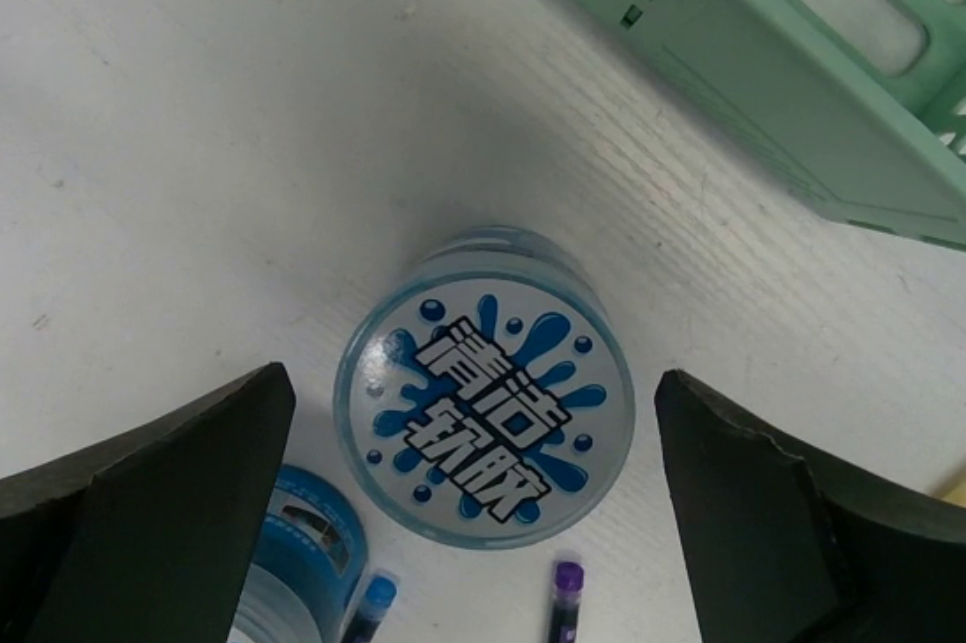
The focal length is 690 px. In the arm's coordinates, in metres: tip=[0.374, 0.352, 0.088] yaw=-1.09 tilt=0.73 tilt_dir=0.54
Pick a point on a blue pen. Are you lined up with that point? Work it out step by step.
Blue pen: pixel (381, 591)
Where the gripper would land if it went straight down: (471, 386)
Gap right in the picture ≈ -0.036 m
Gap up in the picture ≈ -0.090 m
Picture right, in the arm's axes = (cos(yaw), sin(yaw)) = (cos(-1.09), sin(-1.09)) = (0.462, -0.887)
Picture up, in the arm's axes = (-sin(yaw), cos(yaw)) = (0.887, 0.462)
Move = gap right × picture right + gap up × picture up = -0.036 × (0.462, -0.887) + (-0.090) × (0.887, 0.462) = (-0.096, -0.010) m
New position = tip + move = (0.374, 0.352) + (-0.096, -0.010) = (0.278, 0.342) m
Length of the move = √((-0.096)² + (-0.010)²) = 0.097 m
Lined up (within 0.02 m)? 0.097 ≥ 0.02, so no
